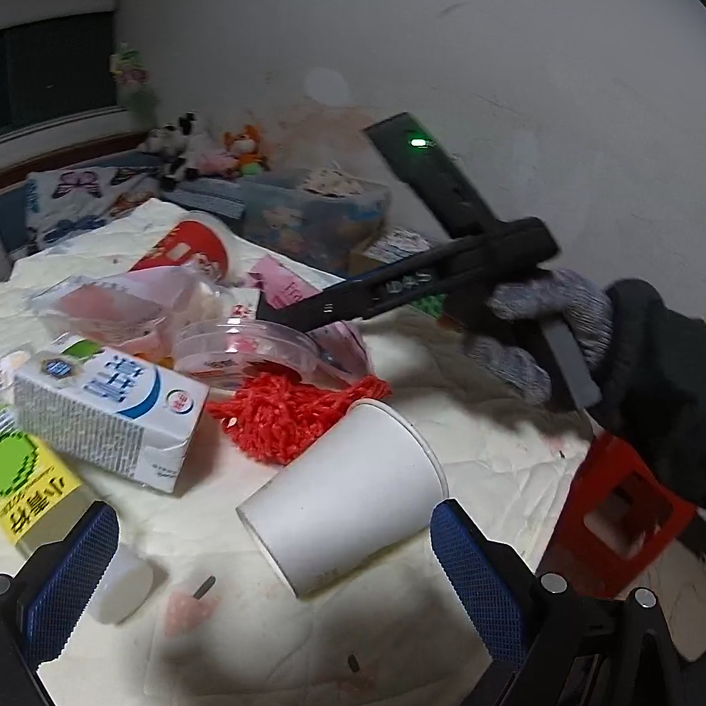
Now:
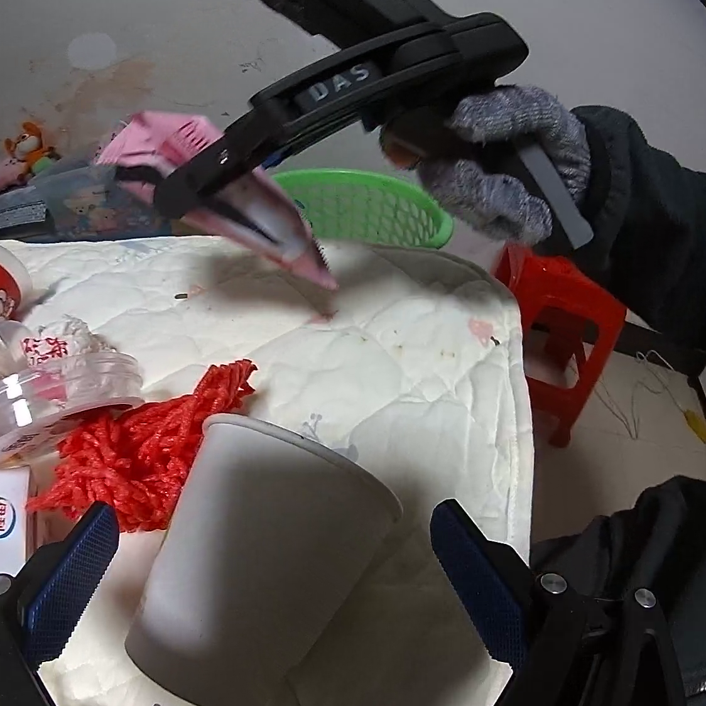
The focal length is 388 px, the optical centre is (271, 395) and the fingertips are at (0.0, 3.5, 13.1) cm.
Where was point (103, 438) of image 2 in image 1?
[283, 386]
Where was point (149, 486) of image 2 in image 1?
[298, 428]
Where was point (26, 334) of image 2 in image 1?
[235, 301]
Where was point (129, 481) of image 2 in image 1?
[290, 416]
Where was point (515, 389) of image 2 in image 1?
[559, 489]
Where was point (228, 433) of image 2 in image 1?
[370, 410]
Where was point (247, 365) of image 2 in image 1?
[388, 387]
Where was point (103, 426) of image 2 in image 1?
[285, 380]
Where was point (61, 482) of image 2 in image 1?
[240, 400]
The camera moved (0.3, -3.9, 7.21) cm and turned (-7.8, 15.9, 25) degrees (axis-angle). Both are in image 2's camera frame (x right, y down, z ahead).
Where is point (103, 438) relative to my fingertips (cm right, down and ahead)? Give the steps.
In image 1: (283, 386)
Lens distortion: small
With the camera's turn undone = (283, 386) rotated by (7.8, -15.9, -25) degrees = (159, 352)
Shift in y = 352 - 438 = -86 px
Pixels from centre = 352 - 395 = -43 px
Depth = (focal length * move down - pixels from centre * move ahead) / shift = (388 * (-3.9) - (-43) * 7.21) / (-86) = (-1513.2 - (-310.03)) / (-86) = -1203.17 / (-86) = 14.0 cm
Right of the camera ≈ -6.5 cm
Down from the camera ≈ 1.7 cm
Offset = (right, down, depth) - fingertips = (-6.5, 1.7, 14.0) - (0.0, 3.5, 13.1) = (-6.5, -1.8, 0.9) cm
Is that point where the fingertips would close? no
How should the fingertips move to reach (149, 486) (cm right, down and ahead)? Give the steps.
In image 1: (298, 428)
Lens distortion: small
With the camera's turn undone = (298, 428) rotated by (7.8, -15.9, -25) degrees = (193, 385)
Shift in y = 385 - 486 = -101 px
Pixels from centre = 385 - 395 = -10 px
Depth = (focal length * move down - pixels from centre * move ahead) / shift = (388 * (-3.9) - (-10) * 7.21) / (-101) = (-1513.2 - (-72.1)) / (-101) = -1441.1 / (-101) = 14.3 cm
Right of the camera ≈ -4.7 cm
Down from the camera ≈ 3.5 cm
Offset = (right, down, depth) - fingertips = (-4.7, 3.5, 14.3) - (0.0, 3.5, 13.1) = (-4.7, 0.0, 1.2) cm
Is that point where the fingertips would close? maybe
